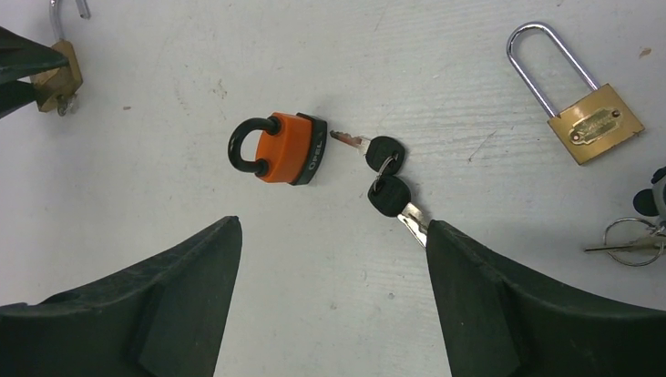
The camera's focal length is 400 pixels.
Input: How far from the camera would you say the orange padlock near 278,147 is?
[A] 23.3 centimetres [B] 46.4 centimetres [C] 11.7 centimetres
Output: [A]
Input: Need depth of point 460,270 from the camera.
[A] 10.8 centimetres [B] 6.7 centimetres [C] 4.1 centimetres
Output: [A]
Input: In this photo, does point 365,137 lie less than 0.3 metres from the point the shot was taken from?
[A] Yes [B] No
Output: [A]
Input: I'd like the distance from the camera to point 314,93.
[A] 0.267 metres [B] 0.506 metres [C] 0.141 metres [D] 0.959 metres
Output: [A]
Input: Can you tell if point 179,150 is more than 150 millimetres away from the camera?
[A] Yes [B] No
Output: [A]
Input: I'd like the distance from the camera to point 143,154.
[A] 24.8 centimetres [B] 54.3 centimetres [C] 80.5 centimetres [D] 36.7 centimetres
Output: [D]
